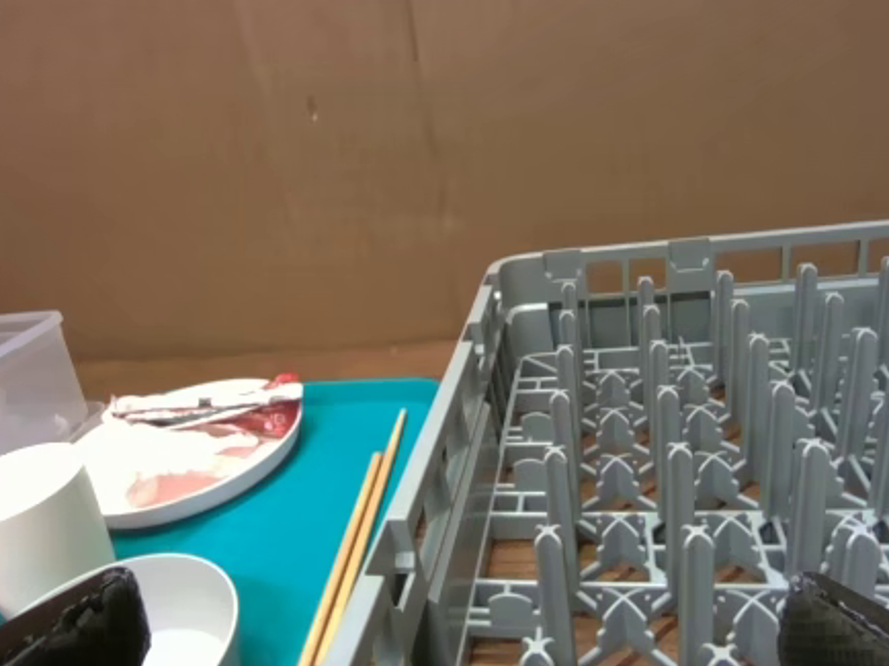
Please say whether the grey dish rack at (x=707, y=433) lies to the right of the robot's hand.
yes
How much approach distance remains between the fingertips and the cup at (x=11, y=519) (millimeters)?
186 millimeters from the fingertips.
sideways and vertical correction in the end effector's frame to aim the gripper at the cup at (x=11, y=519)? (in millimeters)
The in-plane displacement from the gripper axis to the cup at (x=11, y=519) amounts to 219 millimeters left and 131 millimeters down.
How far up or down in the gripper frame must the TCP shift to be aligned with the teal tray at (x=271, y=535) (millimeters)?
In gripper coordinates, the vertical correction needed to align with the teal tray at (x=271, y=535) is 198 millimeters down.
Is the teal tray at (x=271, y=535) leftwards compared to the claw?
yes
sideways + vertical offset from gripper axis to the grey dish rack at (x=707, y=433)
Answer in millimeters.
It's 149 millimeters right and 136 millimeters down in the gripper's frame.
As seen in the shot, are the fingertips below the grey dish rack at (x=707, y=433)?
Yes.
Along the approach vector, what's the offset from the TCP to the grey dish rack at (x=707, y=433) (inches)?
Around 11.0 inches to go.
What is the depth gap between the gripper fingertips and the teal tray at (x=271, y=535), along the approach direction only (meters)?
0.258 meters or so.
